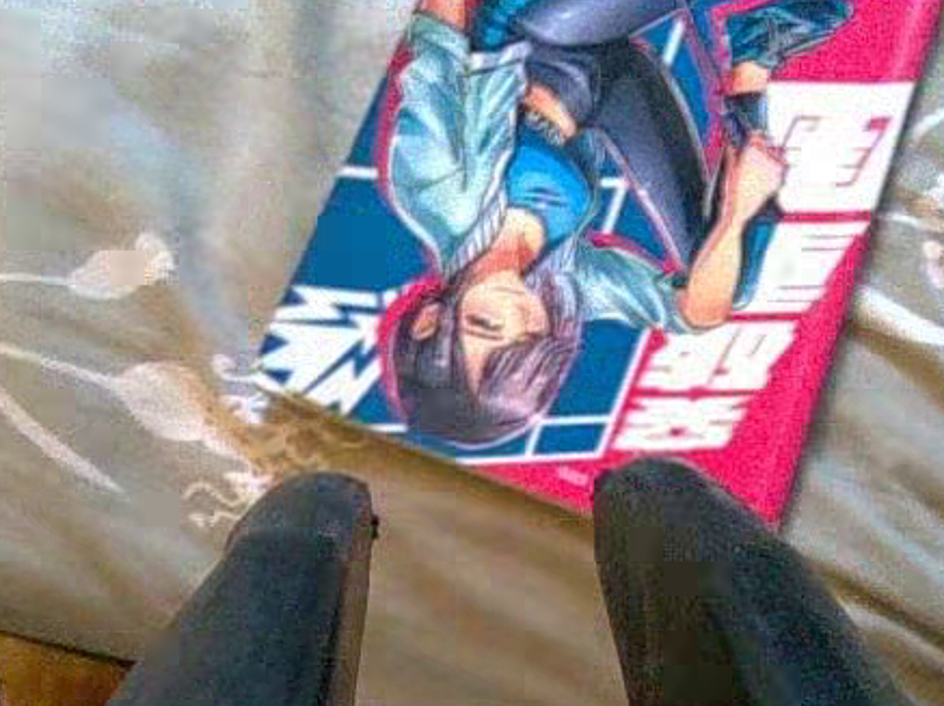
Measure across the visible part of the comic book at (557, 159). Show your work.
Real size ~ 14.4 cm
Edges: (373, 101), (859, 255)
Size in pixels = sqrt((859 - 373)**2 + (255 - 101)**2) = 510 px
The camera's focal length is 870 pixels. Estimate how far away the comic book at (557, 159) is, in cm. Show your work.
Distance from the camera = focal length * real size / size in pixels = 870 * 14.4 / 510 = 24.6 cm
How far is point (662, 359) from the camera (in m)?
0.239
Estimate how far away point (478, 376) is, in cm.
23.9
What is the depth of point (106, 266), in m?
0.247
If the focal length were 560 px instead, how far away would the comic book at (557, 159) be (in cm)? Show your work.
Distance from the camera = focal length * real size / size in pixels = 560 * 14.4 / 510 = 15.8 cm
